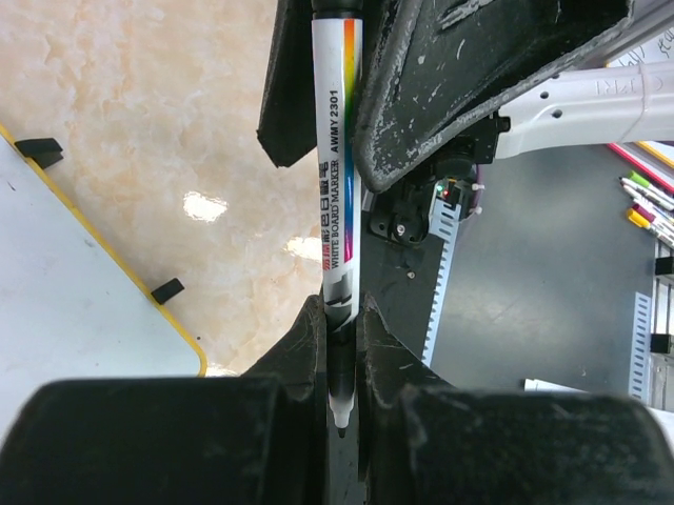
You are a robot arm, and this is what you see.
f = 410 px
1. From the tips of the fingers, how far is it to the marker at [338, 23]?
Looks like 0.093 meters.
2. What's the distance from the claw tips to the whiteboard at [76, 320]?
Estimated at 0.242 meters.
